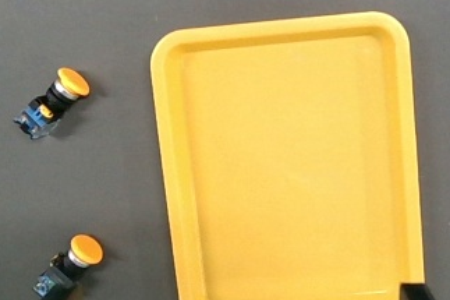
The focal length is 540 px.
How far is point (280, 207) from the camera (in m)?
0.602
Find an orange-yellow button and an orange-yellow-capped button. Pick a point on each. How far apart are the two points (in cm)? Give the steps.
Orange-yellow button: at (87, 249), depth ≈ 59.9 cm
Orange-yellow-capped button: at (74, 83), depth ≈ 57.3 cm
Gap in the image plane ≈ 18.3 cm
Depth gap = 59.9 − 57.3 = 2.6 cm
Straight-line distance = √(gap in the image plane² + depth gap²) = √(18.3² + 2.6²) = 18.5 cm
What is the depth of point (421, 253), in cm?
57.6
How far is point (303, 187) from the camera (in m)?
0.598
